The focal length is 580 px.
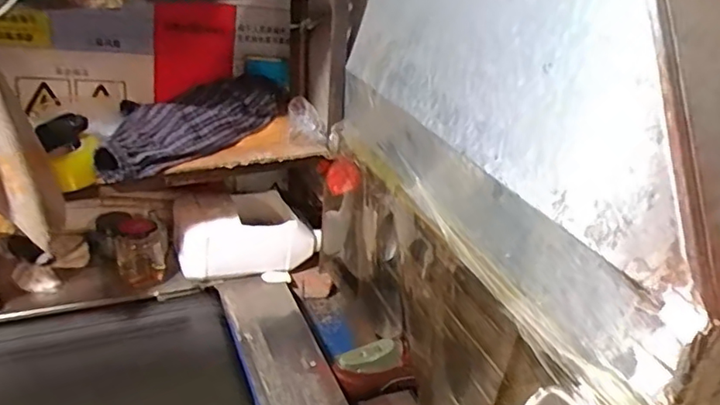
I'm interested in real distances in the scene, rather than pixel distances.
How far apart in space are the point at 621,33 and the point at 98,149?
2.316ft

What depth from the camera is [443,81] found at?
75.7 cm

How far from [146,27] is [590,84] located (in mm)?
735

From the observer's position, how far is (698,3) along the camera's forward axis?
0.545 meters

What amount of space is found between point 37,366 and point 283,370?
0.405 m

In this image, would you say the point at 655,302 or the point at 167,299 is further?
the point at 167,299

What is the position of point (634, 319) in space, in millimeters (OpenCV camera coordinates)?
(241, 103, 518)

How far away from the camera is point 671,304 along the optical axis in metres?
0.473

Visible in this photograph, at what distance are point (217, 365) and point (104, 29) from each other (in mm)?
594

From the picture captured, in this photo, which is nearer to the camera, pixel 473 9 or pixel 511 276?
pixel 511 276

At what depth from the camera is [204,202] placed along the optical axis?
1.204 m

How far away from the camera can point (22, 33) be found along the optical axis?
93.1 cm

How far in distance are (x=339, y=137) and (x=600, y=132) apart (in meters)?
0.539

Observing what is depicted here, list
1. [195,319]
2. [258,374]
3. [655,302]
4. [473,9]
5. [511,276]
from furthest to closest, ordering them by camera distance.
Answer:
[195,319] > [258,374] > [473,9] > [511,276] > [655,302]

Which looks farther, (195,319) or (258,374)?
(195,319)

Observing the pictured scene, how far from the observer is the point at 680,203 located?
486mm

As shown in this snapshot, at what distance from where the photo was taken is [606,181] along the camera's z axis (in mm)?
548

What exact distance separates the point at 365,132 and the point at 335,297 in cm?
40.1

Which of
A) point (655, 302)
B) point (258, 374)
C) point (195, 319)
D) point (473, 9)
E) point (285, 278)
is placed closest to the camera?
point (655, 302)

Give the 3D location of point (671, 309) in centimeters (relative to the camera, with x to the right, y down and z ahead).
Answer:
(24.8, 8.5, 47.2)

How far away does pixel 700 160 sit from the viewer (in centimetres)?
48.5

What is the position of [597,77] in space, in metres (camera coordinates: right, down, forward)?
(0.228, -0.119, 0.571)

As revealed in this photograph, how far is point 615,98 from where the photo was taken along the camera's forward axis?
1.806 ft
